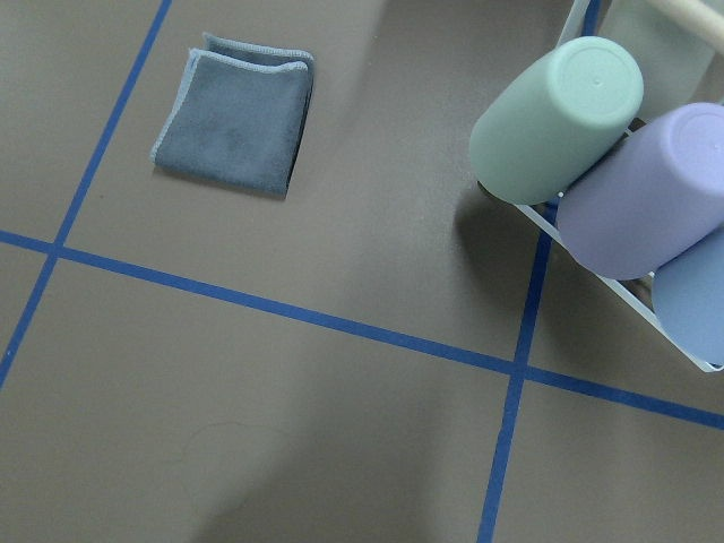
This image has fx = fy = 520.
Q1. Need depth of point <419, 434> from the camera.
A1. Roughly 15.1 in

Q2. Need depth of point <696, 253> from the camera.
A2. Roughly 11.8 in

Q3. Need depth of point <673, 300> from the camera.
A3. Roughly 12.4 in

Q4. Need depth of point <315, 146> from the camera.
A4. Roughly 17.9 in

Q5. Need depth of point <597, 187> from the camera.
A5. Roughly 11.9 in

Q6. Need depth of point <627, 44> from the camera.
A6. Roughly 13.1 in

